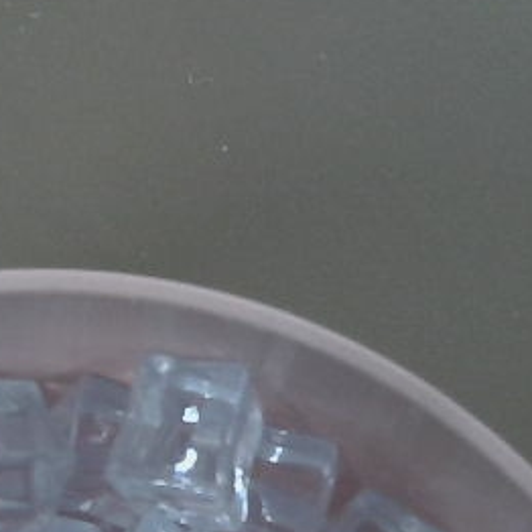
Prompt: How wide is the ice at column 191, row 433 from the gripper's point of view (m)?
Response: 0.024 meters.

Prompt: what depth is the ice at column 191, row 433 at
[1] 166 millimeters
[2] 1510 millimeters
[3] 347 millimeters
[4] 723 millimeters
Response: 1

